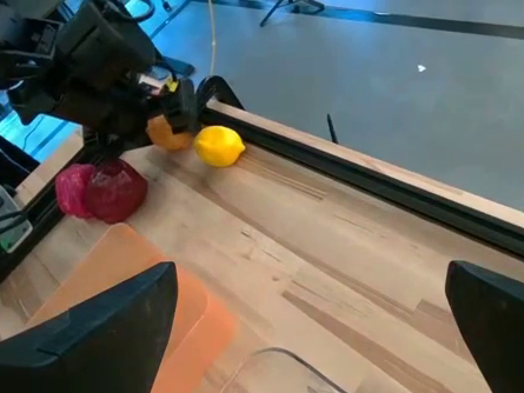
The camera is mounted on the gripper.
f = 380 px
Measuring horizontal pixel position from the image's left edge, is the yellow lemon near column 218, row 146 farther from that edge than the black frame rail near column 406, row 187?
No.
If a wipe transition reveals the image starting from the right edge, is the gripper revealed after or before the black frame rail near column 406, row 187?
After.
